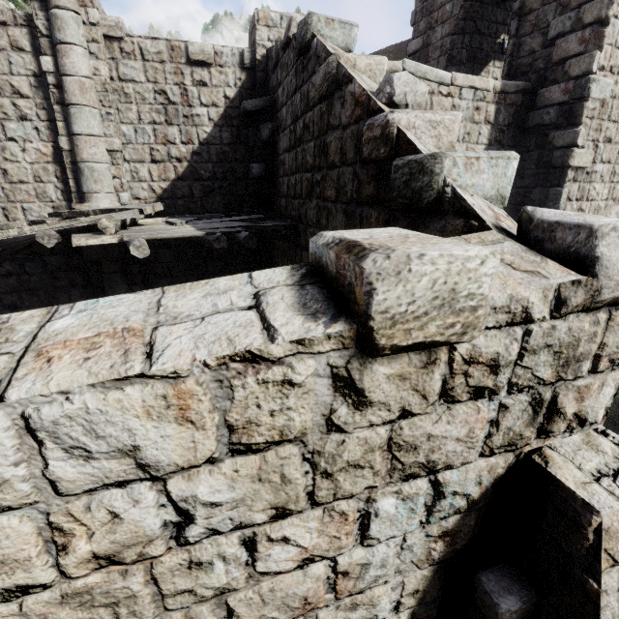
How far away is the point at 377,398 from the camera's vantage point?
1537 millimetres

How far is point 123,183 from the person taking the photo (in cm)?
848

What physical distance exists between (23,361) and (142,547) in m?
0.99

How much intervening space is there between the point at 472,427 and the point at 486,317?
2.35ft

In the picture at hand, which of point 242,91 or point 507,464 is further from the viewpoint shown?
point 242,91

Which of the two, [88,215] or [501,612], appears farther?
[88,215]

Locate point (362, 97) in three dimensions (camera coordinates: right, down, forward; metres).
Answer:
(0.62, -2.49, 3.63)

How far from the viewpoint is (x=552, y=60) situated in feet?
22.2

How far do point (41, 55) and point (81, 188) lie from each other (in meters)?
3.02

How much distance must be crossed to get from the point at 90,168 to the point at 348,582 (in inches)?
387

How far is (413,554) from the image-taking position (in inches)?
84.2

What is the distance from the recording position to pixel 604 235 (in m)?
1.70

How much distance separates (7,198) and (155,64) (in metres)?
5.22

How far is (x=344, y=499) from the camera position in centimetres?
173

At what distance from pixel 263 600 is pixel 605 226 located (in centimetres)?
289

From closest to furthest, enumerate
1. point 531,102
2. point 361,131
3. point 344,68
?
point 361,131 → point 344,68 → point 531,102

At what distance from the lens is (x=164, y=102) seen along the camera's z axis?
8367 mm

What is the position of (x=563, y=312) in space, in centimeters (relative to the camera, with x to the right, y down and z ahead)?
(140, 2, 171)

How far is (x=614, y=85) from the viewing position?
6.52 metres

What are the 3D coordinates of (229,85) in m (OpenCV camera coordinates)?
(-2.23, -6.25, 8.64)

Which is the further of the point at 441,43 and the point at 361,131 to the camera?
the point at 441,43

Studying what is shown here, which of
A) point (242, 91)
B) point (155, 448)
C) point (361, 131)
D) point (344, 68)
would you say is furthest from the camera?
point (242, 91)

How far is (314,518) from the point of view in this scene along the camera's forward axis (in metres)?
1.71
